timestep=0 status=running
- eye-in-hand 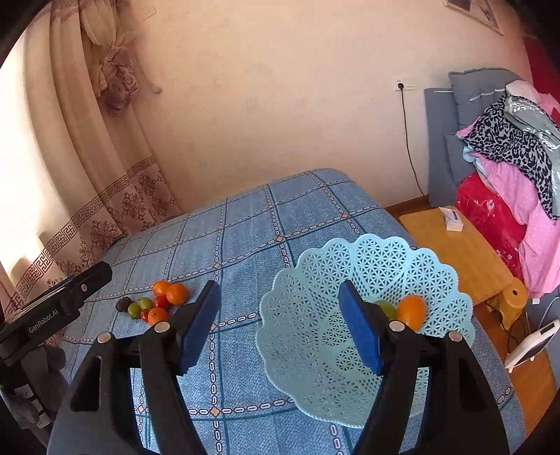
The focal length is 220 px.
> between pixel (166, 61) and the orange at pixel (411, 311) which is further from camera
pixel (166, 61)
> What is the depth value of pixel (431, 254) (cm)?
20.1
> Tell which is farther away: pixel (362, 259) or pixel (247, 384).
pixel (362, 259)
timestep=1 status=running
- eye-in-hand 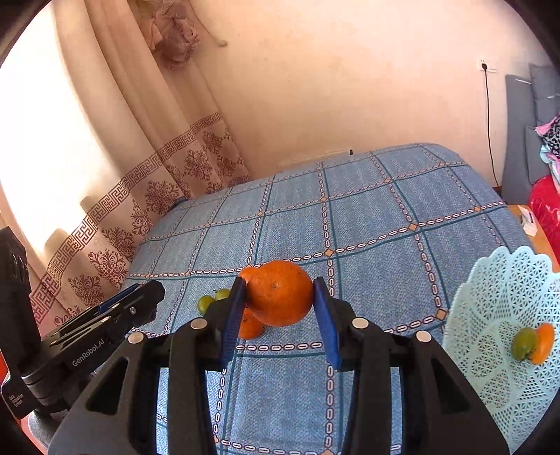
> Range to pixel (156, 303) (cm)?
14.9
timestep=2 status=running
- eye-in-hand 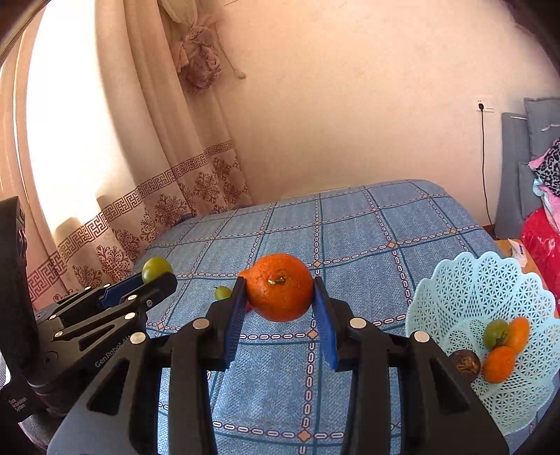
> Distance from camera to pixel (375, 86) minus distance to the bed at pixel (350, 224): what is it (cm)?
40.9
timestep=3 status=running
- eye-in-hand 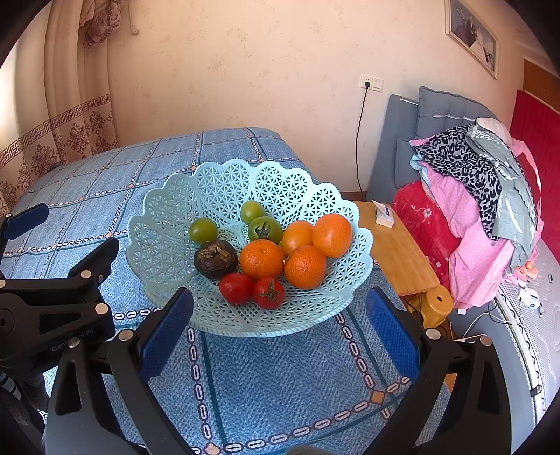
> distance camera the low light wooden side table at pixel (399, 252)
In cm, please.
83.7
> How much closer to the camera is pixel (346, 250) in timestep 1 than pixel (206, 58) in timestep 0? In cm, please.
51.6
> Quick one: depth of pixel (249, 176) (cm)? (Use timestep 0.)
119.9
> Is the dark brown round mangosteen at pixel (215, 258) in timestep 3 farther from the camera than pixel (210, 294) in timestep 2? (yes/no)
No.
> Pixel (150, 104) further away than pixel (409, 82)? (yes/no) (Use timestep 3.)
No.
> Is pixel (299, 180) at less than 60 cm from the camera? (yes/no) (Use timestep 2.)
No.
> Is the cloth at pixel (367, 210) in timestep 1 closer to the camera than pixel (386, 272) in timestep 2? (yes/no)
No.
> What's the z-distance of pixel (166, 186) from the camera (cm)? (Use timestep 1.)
64.8
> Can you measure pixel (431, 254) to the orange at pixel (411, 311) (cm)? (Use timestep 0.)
7.2
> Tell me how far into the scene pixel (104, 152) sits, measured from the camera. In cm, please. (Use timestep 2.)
46.6
